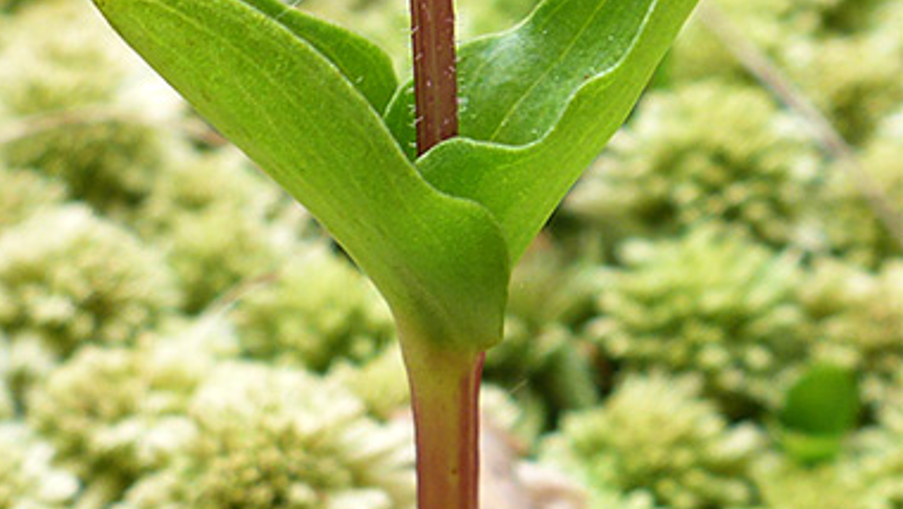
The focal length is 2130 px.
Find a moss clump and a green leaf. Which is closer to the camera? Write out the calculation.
Moss clump: at (276, 486), depth ~ 10.3 cm
Green leaf: at (310, 129), depth ~ 7.6 cm
Comparison: 7.6 < 10.3
Answer: green leaf
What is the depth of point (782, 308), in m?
0.120
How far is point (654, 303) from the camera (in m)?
0.121
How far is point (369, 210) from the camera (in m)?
0.077
